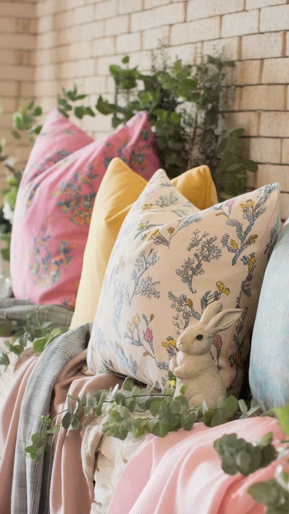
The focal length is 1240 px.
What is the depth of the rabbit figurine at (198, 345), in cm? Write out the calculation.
Edge pixels: (212, 302), (192, 407)
Physical size ≈ 19.6 cm
Apparent size = √((212 − 192)² + (407 − 302)²) = 107 px
Depth = focal length × physical size / apparent size = 1240 × 19.6 / 107 = 227.1 cm
